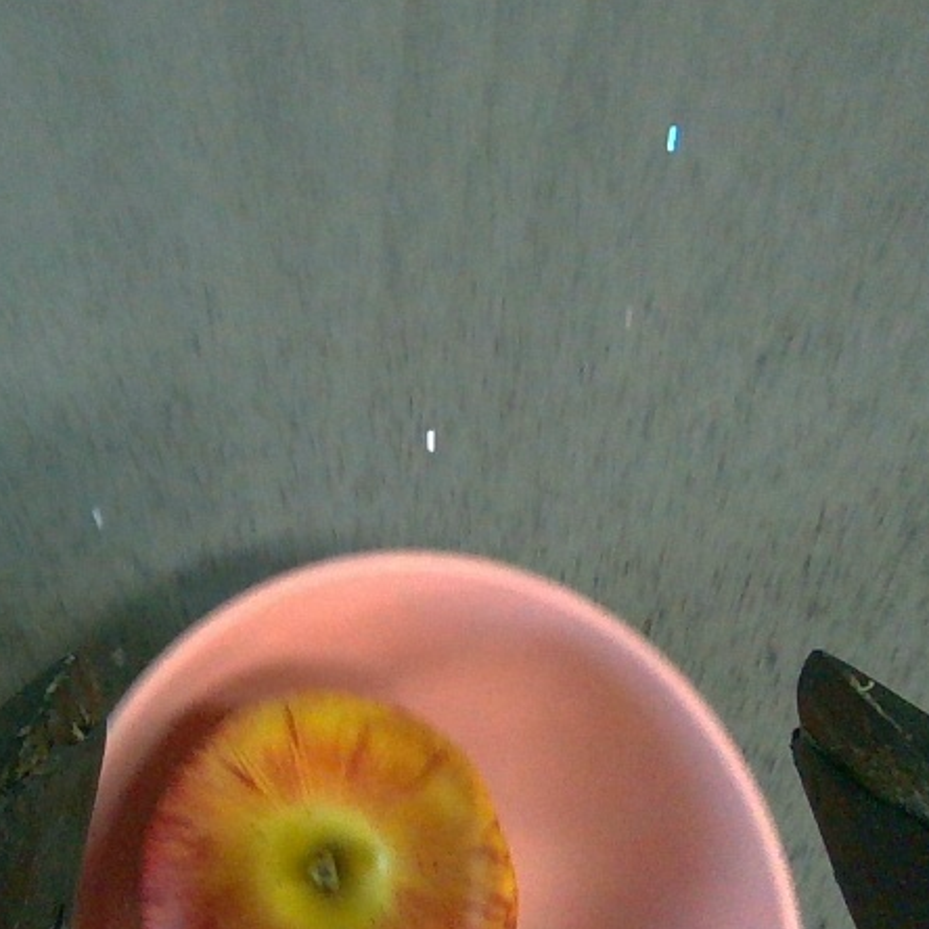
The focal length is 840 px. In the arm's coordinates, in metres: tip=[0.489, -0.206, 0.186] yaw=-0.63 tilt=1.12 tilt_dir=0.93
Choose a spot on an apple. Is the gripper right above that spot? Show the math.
Apple: at (329, 865)
Spot straight below the gripper: (390, 782)
Gap right in the picture ≈ -0.010 m
Gap up in the picture ≈ -0.013 m
Picture right, in the arm's axes = (cos(yaw), sin(yaw)) = (cos(-0.63), sin(-0.63)) = (0.808, -0.589)
Picture up, in the arm's axes = (-sin(yaw), cos(yaw)) = (0.589, 0.808)
Move = gap right × picture right + gap up × picture up = -0.010 × (0.808, -0.589) + (-0.013) × (0.589, 0.808) = (-0.016, -0.005) m
Target = tip + move = (0.489, -0.206) + (-0.016, -0.005) = (0.473, -0.211) m
Length of the move = √((-0.016)² + (-0.005)²) = 0.017 m
Lined up (within 0.02 m)? 0.017 < 0.02, so yes
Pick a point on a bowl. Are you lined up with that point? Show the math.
Bowl: at (632, 750)
Spot straight below the gripper: (390, 782)
Gap right in the picture ≈ 0.053 m
Gap up in the picture ≈ 0.012 m
Picture right, in the arm's axes = (cos(yaw), sin(yaw)) = (cos(-0.63), sin(-0.63)) = (0.808, -0.589)
Picture up, in the arm's axes = (-sin(yaw), cos(yaw)) = (0.589, 0.808)
Move = gap right × picture right + gap up × picture up = 0.053 × (0.808, -0.589) + 0.012 × (0.589, 0.808) = (0.050, -0.022) m
Target = tip + move = (0.489, -0.206) + (0.050, -0.022) = (0.539, -0.228) m
Length of the move = √(0.050² + (-0.022)²) = 0.055 m
Lined up (within 0.02 m)? 0.055 ≥ 0.02, so no
